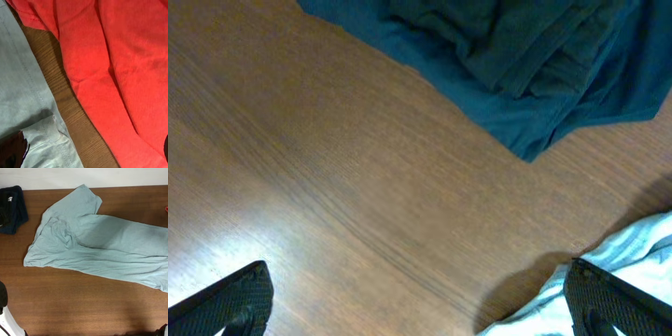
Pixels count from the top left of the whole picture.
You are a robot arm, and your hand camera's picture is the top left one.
Input: From the camera, how far is the point at (x=20, y=118)?
A) 397 mm
B) 200 mm
C) 282 mm
Output: B) 200 mm
Input: What's the range from the camera to the coral-red T-shirt at (x=157, y=61)?
A) 327 mm
B) 197 mm
C) 543 mm
D) 903 mm
Output: B) 197 mm
Input: Using depth, how far is the coral-red T-shirt at (x=157, y=61) from the point at (x=60, y=53)?
A) 127 mm
B) 88 mm
Output: A) 127 mm
Input: What is the direct line distance between the point at (x=130, y=155) and the point at (x=110, y=124)?
A) 57 mm
B) 38 mm
Output: A) 57 mm
Input: Please tell me the depth of the point at (x=110, y=124) as seen from the camera.
A) 204 mm
B) 376 mm
Output: A) 204 mm
